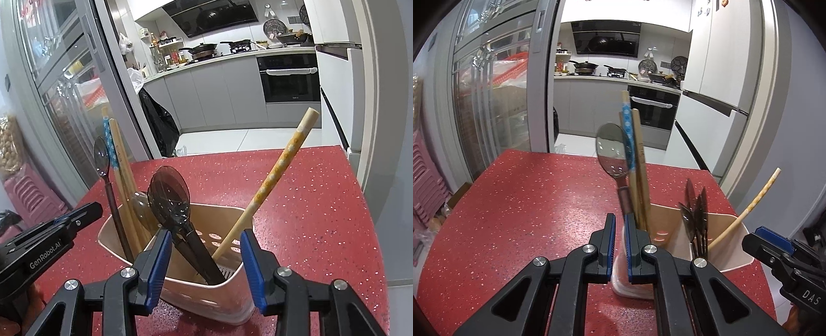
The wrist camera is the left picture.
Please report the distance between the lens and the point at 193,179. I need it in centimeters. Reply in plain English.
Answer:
The camera is separated from the point at 193,179 by 47 centimeters.
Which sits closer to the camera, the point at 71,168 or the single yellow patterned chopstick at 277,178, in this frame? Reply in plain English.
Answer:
Between the point at 71,168 and the single yellow patterned chopstick at 277,178, the lens is nearest to the single yellow patterned chopstick at 277,178.
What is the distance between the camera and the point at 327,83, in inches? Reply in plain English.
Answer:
Seen from the camera, the point at 327,83 lies at a depth of 30 inches.
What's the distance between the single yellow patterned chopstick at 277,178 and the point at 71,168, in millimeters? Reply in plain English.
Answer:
The distance from the single yellow patterned chopstick at 277,178 to the point at 71,168 is 1229 millimeters.
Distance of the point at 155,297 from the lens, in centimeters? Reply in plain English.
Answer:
In this image, the depth of the point at 155,297 is roughly 7 centimeters.
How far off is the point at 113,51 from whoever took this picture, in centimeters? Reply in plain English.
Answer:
The point at 113,51 appears at a camera distance of 48 centimeters.
